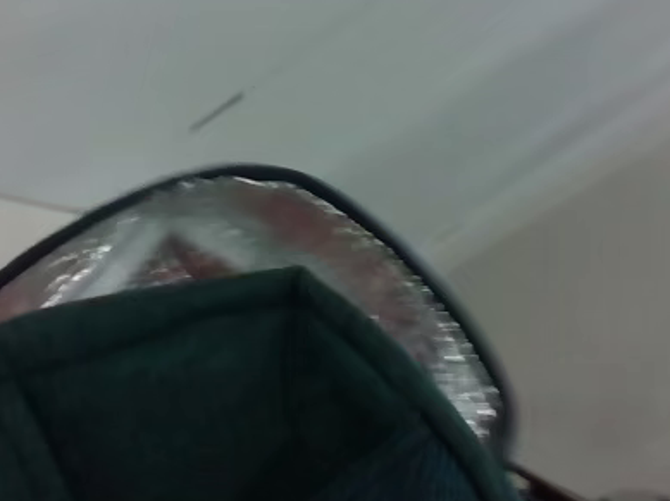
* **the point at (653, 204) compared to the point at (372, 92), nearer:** point at (372, 92)
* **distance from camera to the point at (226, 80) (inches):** 25.0
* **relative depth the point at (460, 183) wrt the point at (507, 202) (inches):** -7.3
